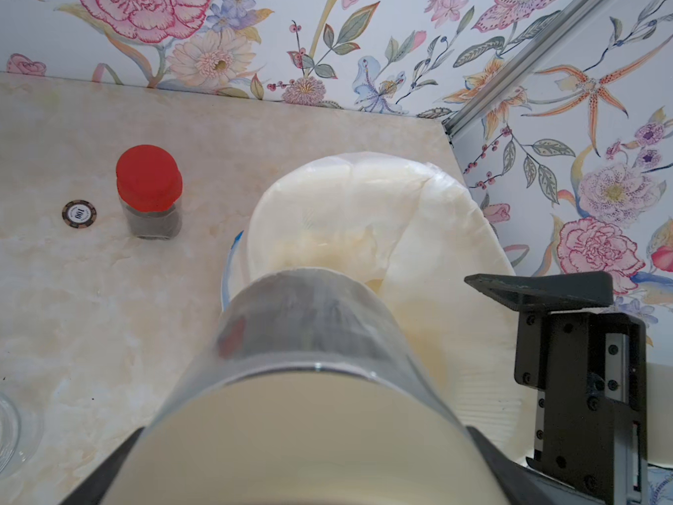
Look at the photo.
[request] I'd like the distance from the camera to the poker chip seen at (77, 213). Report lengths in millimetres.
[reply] 432 millimetres
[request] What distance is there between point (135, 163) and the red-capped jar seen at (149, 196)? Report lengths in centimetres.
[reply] 3.9 centimetres
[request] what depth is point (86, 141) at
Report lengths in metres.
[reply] 0.470 metres
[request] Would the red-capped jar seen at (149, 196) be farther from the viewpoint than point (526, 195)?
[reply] Nope
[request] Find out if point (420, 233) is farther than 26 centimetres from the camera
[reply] Yep
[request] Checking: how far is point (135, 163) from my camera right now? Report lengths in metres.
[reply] 0.360 metres
